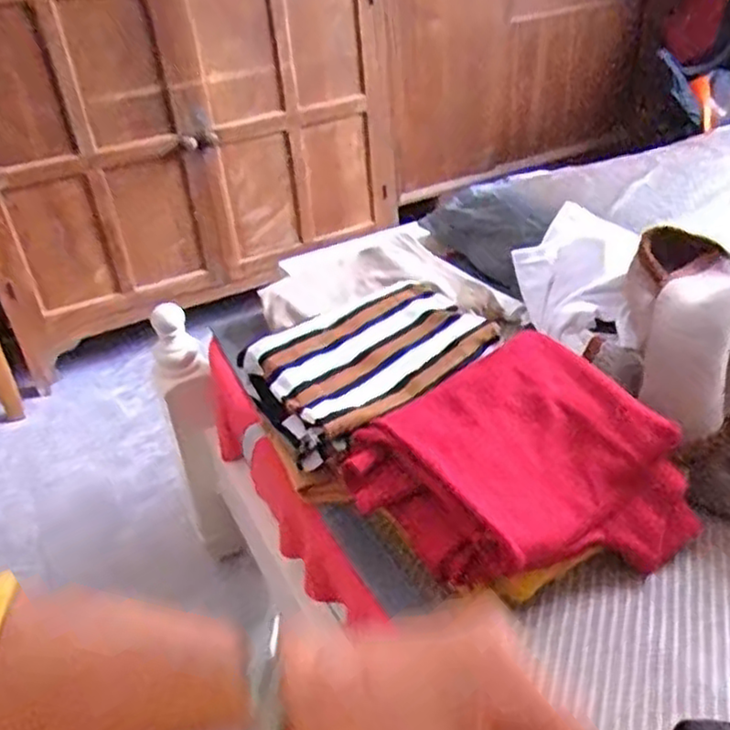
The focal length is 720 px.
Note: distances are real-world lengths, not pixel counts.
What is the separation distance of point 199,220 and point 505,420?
115.0 centimetres

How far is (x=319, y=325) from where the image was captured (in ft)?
2.585

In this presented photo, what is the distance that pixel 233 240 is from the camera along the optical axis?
164.8cm

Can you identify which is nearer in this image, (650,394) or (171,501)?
(650,394)

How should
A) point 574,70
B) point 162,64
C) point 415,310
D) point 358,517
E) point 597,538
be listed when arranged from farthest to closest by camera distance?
1. point 574,70
2. point 162,64
3. point 415,310
4. point 358,517
5. point 597,538

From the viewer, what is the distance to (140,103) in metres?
1.368

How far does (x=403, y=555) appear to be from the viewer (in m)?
0.636

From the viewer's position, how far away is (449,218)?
3.615 ft

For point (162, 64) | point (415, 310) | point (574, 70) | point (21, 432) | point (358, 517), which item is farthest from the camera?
point (574, 70)

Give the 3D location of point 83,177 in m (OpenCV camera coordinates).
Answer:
(-0.513, -0.343, 1.318)

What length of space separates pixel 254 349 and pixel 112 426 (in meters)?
0.913

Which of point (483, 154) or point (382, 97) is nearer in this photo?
point (382, 97)

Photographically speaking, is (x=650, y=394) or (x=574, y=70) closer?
(x=650, y=394)

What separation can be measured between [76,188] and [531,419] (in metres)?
1.076

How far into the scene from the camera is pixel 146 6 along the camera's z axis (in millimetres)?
1150

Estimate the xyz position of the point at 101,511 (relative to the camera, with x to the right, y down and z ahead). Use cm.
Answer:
(-50.3, 28.1, 138.4)

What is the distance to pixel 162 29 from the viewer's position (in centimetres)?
126.3

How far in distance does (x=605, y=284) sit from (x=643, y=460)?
321mm

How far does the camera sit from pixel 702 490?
672mm

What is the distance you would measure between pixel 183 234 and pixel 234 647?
141.4 centimetres

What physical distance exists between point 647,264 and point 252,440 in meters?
0.507

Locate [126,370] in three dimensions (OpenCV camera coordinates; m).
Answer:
(-0.539, 0.013, 1.637)

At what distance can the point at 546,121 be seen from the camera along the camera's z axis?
189.3 cm
